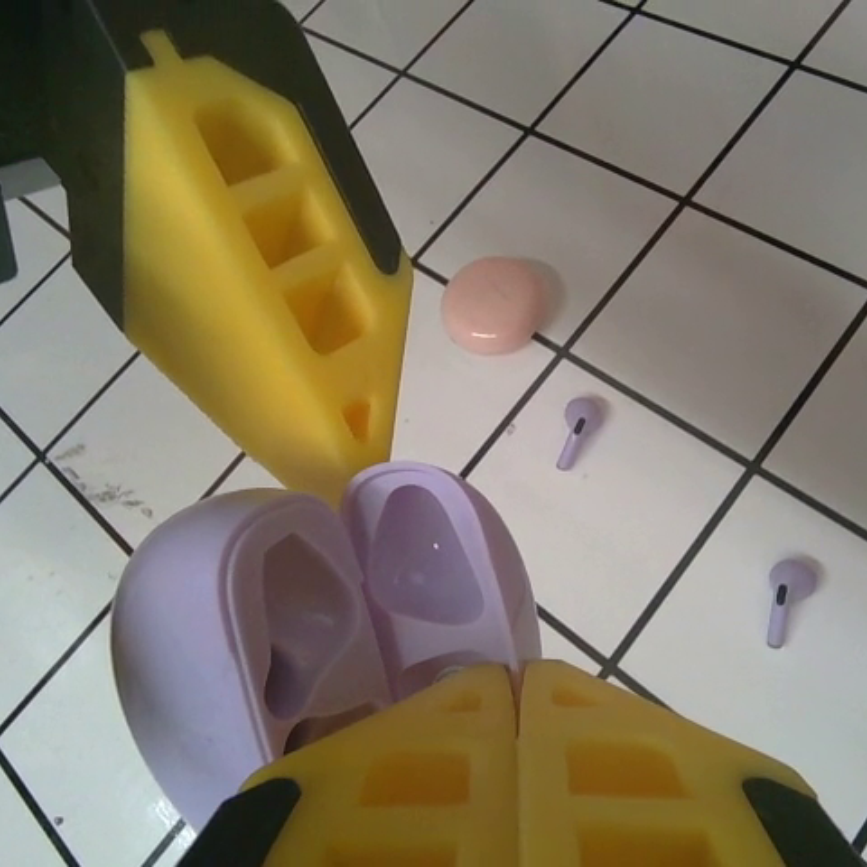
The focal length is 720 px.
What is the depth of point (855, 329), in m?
0.307
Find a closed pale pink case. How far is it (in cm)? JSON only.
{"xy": [503, 302], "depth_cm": 33.0}
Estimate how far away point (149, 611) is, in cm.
8.0
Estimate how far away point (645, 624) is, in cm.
28.0
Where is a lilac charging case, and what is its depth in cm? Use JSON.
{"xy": [268, 615], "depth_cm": 8.0}
